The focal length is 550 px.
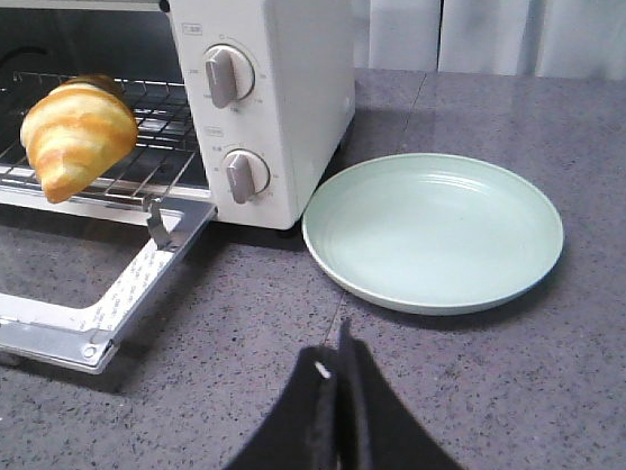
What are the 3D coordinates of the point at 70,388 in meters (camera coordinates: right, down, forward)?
(-0.154, 0.097, 0.357)

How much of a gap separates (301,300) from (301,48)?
0.179 meters

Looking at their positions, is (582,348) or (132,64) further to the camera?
(132,64)

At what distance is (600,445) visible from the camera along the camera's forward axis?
30.1cm

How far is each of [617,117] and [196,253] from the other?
46.6 cm

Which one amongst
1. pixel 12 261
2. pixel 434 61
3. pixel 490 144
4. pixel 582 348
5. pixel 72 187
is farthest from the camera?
pixel 434 61

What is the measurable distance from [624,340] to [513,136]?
277mm

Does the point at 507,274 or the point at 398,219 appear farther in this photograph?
the point at 398,219

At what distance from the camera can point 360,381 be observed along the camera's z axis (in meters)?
0.094

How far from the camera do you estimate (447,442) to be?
0.309m

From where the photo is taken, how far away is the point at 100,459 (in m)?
0.317

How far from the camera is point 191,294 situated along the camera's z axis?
0.420m

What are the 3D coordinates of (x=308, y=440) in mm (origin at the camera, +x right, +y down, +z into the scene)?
(-1, 29, 78)

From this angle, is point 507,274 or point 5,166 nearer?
point 507,274

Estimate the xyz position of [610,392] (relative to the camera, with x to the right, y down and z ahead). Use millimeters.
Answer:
(176, 93, 327)

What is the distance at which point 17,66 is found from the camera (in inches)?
22.20

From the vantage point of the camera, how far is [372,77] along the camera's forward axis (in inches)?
28.36

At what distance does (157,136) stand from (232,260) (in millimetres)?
185

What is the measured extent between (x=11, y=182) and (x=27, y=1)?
0.174 meters

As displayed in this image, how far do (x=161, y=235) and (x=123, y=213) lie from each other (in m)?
0.066

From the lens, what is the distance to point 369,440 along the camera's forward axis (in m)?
0.077

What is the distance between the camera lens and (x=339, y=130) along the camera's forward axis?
1.694 feet

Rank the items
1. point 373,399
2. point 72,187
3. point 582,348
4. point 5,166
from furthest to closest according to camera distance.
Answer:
point 5,166, point 72,187, point 582,348, point 373,399
